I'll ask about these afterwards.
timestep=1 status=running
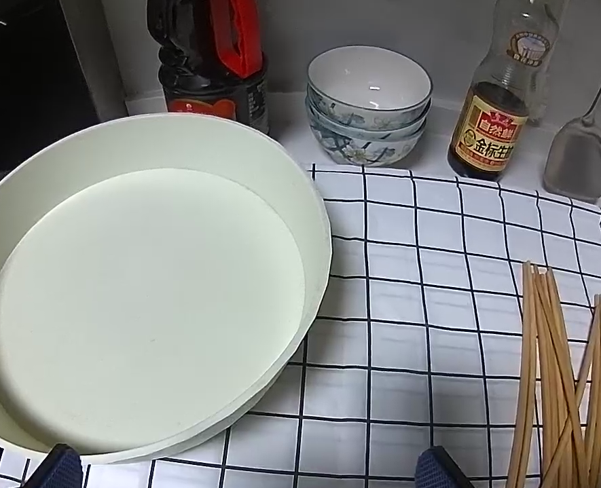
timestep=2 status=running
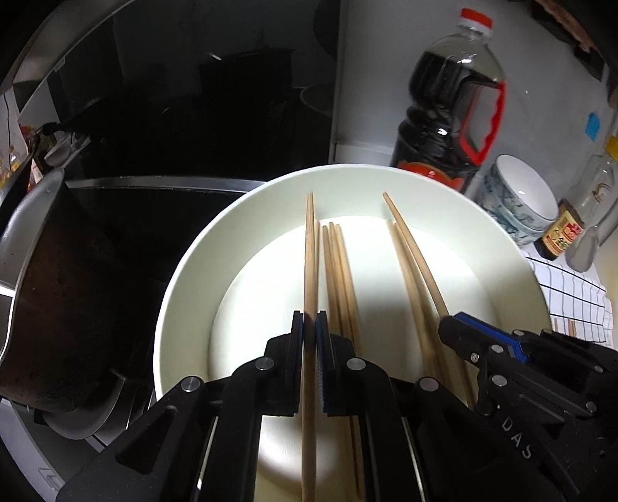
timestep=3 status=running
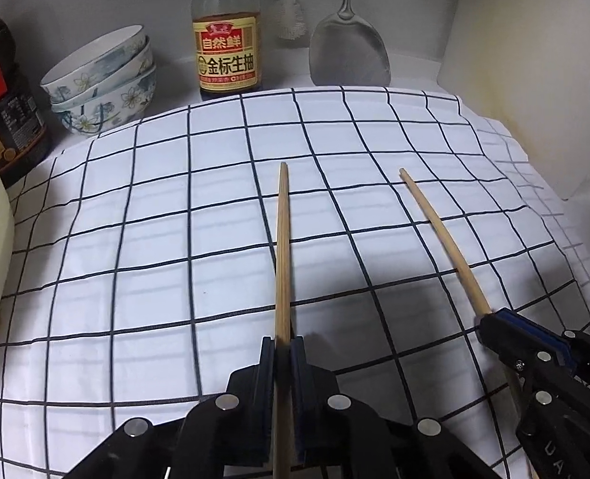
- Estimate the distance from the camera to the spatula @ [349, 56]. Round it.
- 10 inches
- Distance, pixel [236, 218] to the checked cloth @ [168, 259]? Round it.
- 2 inches
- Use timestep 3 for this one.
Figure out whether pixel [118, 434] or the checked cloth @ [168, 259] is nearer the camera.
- Pixel [118, 434]
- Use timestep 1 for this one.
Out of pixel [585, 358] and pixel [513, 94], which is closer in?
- Pixel [585, 358]
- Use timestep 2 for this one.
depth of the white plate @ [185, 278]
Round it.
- 5 inches
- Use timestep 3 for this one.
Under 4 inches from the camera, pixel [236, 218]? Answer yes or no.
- No
